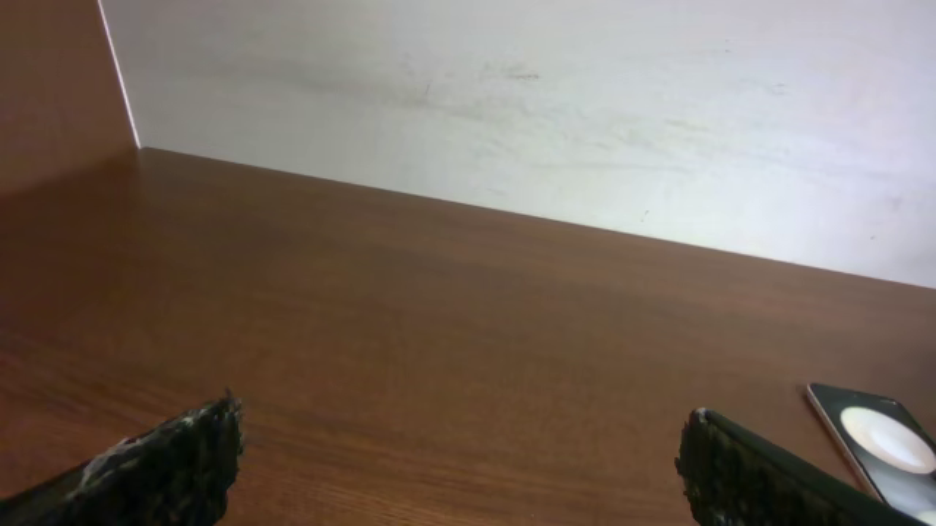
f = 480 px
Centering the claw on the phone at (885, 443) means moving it 30.0 centimeters to the right and 19.2 centimeters down.
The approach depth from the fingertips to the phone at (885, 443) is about 17.7 centimeters.
